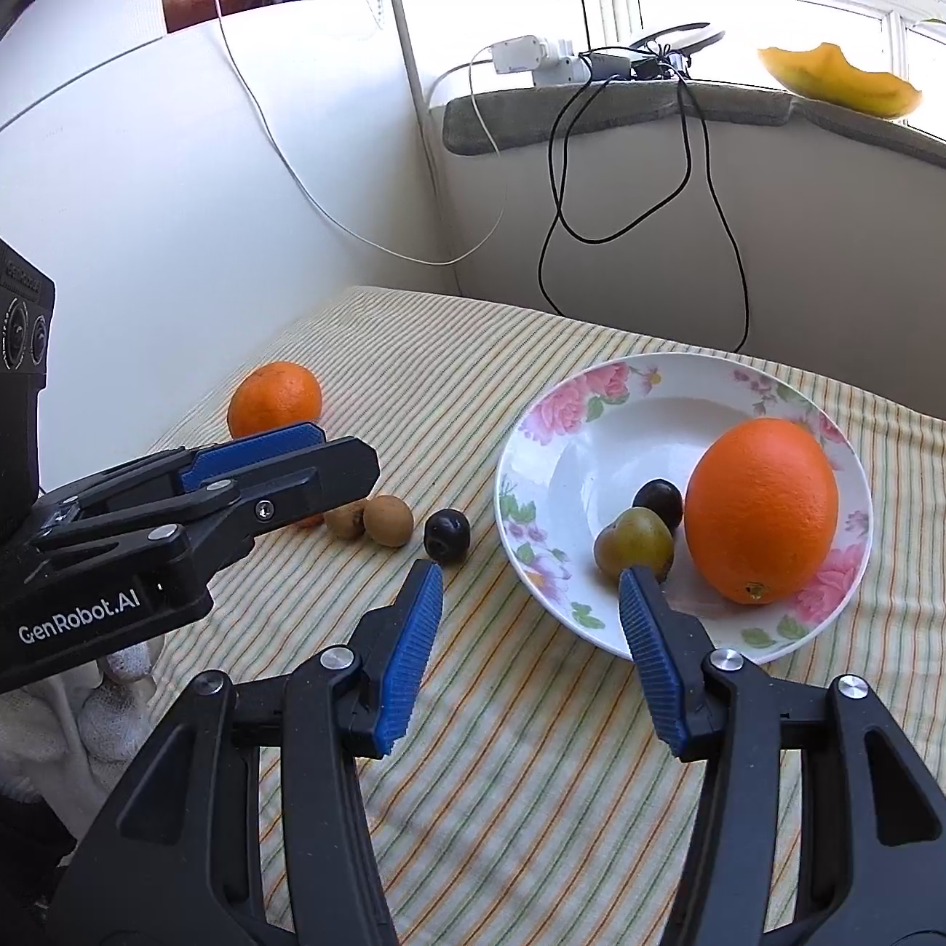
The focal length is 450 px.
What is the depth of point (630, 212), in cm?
42.5
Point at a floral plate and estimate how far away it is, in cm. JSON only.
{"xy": [631, 422], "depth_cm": 23.9}
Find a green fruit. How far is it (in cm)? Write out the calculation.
Location: (634, 537)
Edges: (593, 545), (674, 544)
Size in the image = sqrt((674 - 593)^2 + (545 - 544)^2) = 81 px
True size: about 3.3 cm
Depth = focal length * true size / size in the image = 450 * 3.3 / 81 = 18.3 cm
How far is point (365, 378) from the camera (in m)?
0.336
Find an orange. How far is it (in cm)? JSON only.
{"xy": [760, 494], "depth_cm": 13.7}
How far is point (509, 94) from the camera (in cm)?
39.1
